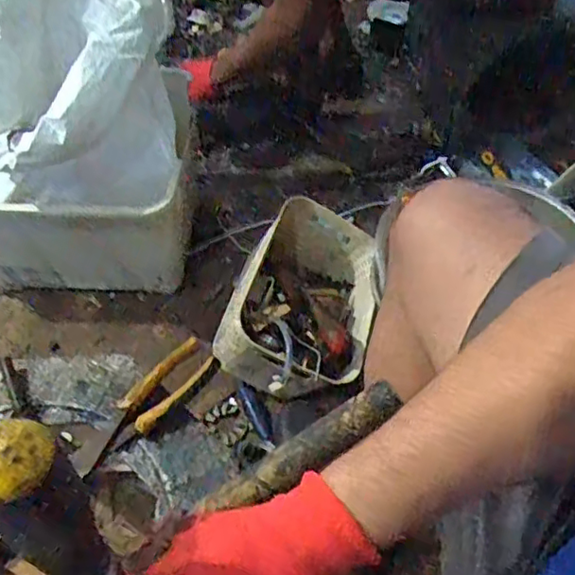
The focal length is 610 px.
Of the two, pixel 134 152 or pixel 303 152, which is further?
pixel 303 152

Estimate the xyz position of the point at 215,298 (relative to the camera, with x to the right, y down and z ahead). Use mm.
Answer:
(-127, 19, 1069)

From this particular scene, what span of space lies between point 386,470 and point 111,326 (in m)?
0.827

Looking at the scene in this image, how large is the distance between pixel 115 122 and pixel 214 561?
0.647 meters

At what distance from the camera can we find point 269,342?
34.76 inches

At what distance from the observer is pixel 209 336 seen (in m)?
1.082

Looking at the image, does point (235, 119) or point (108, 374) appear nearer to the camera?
point (108, 374)

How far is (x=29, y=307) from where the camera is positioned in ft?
3.533

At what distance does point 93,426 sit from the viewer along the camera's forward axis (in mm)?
581

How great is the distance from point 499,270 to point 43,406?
0.442m

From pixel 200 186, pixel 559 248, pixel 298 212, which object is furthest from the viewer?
pixel 200 186

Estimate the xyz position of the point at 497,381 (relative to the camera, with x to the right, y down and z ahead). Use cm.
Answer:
(10.9, 4.9, 31.8)

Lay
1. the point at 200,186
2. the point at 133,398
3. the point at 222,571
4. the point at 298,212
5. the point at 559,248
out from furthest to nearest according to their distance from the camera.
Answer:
the point at 200,186 > the point at 298,212 > the point at 133,398 > the point at 559,248 > the point at 222,571

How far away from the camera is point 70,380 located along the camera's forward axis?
0.606m

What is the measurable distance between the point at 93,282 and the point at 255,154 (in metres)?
0.427

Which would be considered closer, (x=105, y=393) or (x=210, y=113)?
(x=105, y=393)

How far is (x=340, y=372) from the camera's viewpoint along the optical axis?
85.2 centimetres

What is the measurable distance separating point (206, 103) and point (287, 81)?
185mm

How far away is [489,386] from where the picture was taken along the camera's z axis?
0.318m

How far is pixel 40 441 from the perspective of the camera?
0.236 m

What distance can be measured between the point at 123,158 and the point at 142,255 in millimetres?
216

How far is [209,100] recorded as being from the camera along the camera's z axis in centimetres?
123.9

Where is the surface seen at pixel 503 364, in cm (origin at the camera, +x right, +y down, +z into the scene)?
(11.4, 4.1, 32.2)
